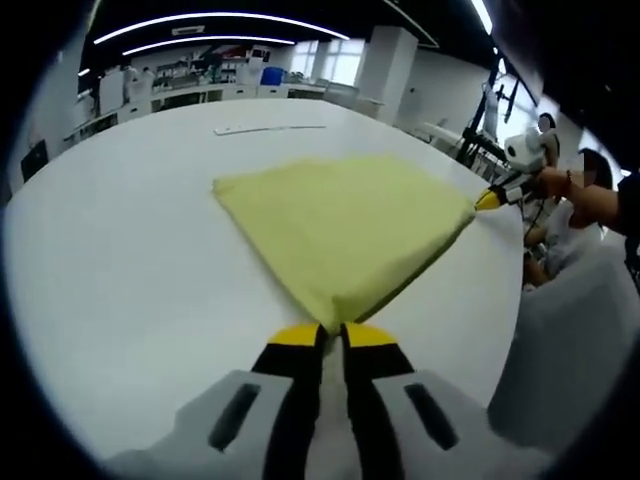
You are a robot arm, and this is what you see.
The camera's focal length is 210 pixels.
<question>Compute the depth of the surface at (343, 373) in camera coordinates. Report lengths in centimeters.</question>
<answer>11.0cm</answer>
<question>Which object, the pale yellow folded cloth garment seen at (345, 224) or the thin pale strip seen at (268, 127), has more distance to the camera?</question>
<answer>the thin pale strip</answer>
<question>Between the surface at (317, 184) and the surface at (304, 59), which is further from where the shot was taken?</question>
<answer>the surface at (304, 59)</answer>
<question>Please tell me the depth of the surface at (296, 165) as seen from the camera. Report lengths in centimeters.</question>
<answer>30.2cm</answer>
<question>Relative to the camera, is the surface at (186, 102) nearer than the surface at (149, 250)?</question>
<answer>no</answer>
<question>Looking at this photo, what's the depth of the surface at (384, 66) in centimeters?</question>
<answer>306.9cm</answer>
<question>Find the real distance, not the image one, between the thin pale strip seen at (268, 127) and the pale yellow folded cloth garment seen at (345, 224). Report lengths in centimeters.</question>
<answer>38.5cm</answer>
